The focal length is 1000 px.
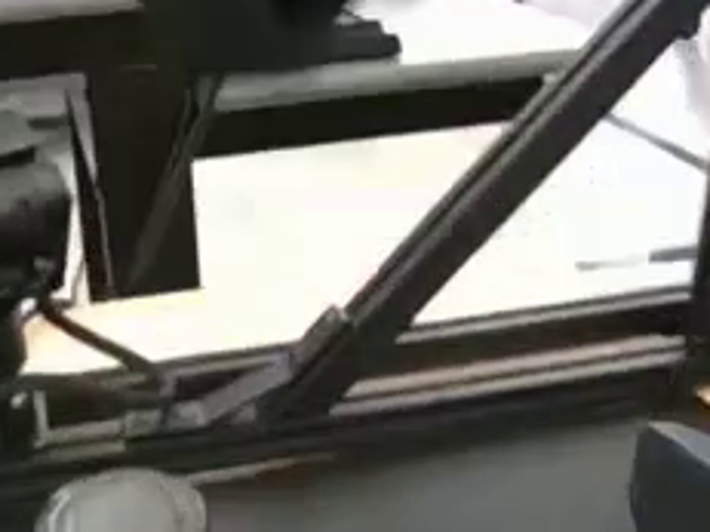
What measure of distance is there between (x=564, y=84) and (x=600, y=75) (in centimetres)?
1.5

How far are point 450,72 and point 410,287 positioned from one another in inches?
15.90

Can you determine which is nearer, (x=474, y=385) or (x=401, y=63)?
(x=474, y=385)

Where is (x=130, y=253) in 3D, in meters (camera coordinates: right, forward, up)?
(-0.177, 0.768, 0.010)

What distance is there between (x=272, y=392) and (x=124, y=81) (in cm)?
36.6

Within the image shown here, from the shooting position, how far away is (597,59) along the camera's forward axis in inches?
16.73

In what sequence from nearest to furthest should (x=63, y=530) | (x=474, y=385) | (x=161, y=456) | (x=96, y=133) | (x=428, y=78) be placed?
1. (x=63, y=530)
2. (x=161, y=456)
3. (x=474, y=385)
4. (x=96, y=133)
5. (x=428, y=78)

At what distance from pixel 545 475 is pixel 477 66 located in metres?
0.441

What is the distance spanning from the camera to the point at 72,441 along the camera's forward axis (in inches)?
16.50

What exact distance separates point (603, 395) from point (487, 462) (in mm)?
78

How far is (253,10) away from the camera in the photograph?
13.8cm

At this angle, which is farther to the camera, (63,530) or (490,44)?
(490,44)

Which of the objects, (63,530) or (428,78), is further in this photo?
(428,78)

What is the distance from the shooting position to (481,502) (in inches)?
16.43

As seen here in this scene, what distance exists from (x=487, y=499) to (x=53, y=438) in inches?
7.31

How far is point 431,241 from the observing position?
43.0cm

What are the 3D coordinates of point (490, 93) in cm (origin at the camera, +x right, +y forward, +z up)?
(10.3, 81.1, 13.4)

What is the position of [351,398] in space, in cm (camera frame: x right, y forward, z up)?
(-0.3, 45.9, -6.1)

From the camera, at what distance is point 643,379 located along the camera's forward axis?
493 mm

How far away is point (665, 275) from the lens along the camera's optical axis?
57.2 cm

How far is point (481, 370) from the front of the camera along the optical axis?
19.18 inches

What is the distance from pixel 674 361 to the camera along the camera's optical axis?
498mm

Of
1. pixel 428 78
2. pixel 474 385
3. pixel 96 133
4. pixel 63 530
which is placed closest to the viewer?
pixel 63 530
